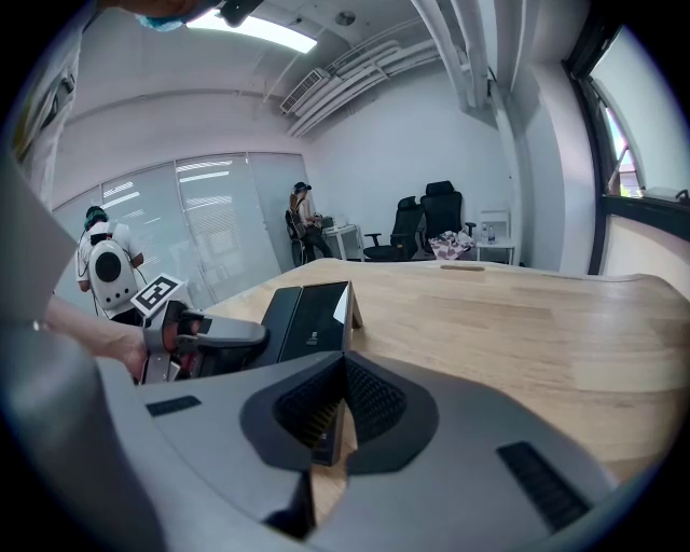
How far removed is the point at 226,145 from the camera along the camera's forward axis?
6.002 feet

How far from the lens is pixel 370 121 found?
1.948 m

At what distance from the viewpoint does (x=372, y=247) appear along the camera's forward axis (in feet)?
7.022

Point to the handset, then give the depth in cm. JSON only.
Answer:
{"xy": [279, 318], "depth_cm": 19.2}

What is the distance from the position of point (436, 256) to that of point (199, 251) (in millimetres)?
3006

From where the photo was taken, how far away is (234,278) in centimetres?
222.6

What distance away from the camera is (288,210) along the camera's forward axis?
236.4 centimetres

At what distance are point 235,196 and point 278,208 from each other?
744 mm

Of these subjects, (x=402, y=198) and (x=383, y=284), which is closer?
(x=383, y=284)

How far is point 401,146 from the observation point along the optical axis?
1852mm

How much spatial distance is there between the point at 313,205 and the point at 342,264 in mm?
2979

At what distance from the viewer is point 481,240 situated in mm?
1421

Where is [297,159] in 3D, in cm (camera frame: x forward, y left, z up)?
(274.1, 94.0, 221.2)

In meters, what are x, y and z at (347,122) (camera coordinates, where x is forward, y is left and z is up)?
(2.164, -0.039, 2.515)

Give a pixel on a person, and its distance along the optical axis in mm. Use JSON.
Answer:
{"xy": [302, 221], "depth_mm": 2363}

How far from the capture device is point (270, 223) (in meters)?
2.553

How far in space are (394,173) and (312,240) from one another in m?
1.578

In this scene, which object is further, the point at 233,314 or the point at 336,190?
the point at 336,190

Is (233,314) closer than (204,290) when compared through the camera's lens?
Yes
